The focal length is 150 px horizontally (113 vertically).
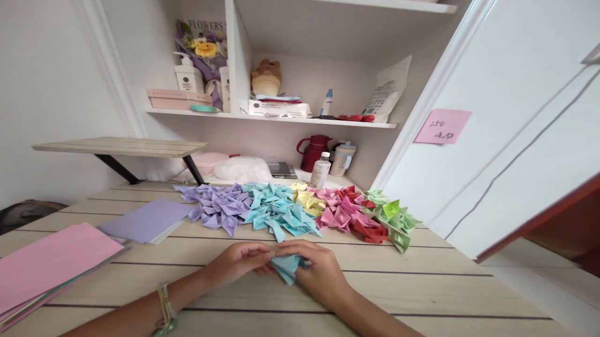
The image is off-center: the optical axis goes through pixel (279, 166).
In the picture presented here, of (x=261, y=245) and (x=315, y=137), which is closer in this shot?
(x=261, y=245)

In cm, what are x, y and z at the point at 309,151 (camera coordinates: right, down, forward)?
(16.6, -10.7, 81.7)

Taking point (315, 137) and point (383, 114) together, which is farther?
point (315, 137)

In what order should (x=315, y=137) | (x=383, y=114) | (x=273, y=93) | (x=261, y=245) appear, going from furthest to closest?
(x=315, y=137), (x=273, y=93), (x=383, y=114), (x=261, y=245)

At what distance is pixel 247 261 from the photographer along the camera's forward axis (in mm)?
233

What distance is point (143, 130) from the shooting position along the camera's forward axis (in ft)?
1.588

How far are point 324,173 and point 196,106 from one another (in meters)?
0.540

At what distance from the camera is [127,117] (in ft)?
1.500

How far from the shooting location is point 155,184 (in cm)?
55.8

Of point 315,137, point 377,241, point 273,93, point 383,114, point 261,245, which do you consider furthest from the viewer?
point 315,137

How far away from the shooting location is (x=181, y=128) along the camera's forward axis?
859mm

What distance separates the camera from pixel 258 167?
2.211 feet

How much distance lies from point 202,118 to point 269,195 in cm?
74.2

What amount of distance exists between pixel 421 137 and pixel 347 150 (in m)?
0.262

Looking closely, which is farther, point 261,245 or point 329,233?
point 329,233

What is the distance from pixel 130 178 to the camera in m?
0.546

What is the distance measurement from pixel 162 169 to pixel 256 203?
0.441 metres

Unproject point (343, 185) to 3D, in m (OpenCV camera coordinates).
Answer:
(0.308, 0.124, 0.710)

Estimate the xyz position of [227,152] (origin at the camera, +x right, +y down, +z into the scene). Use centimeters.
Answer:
(-32.4, -11.1, 92.9)

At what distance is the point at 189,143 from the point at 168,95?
209mm

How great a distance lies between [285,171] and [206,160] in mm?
412

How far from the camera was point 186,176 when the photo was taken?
571 millimetres

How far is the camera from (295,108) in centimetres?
64.4
